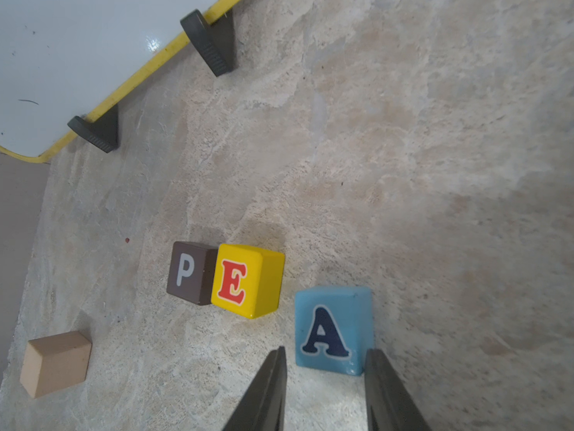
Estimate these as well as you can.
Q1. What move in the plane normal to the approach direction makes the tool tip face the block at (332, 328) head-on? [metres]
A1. right by 0.002 meters, up by 0.009 meters

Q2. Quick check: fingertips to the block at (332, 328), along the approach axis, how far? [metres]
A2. 0.007 meters

